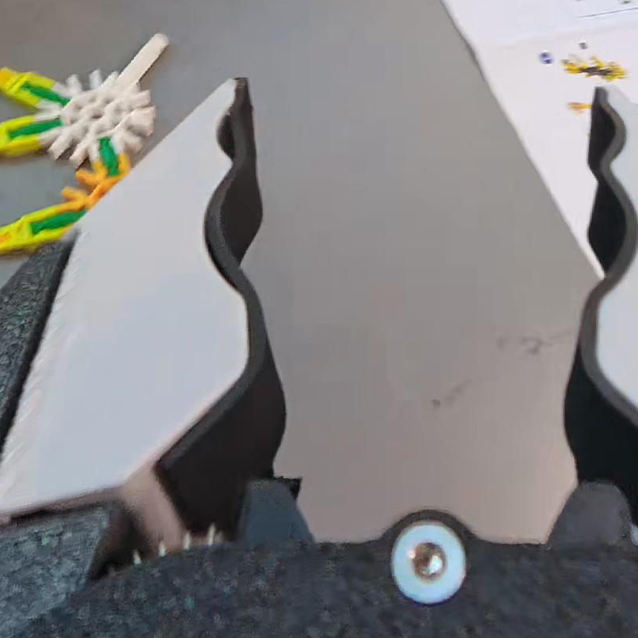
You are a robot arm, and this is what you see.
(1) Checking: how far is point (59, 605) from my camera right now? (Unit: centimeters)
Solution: It's about 6.1 cm away.
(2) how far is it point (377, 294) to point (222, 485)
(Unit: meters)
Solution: Close to 0.157 m.
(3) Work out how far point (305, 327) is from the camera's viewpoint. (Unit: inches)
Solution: Estimated at 8.8 in.
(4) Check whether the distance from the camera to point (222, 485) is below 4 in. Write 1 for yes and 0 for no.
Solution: 1
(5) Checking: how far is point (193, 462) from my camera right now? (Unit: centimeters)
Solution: Close to 7.3 cm.
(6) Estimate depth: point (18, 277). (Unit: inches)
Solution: Around 3.7 in.
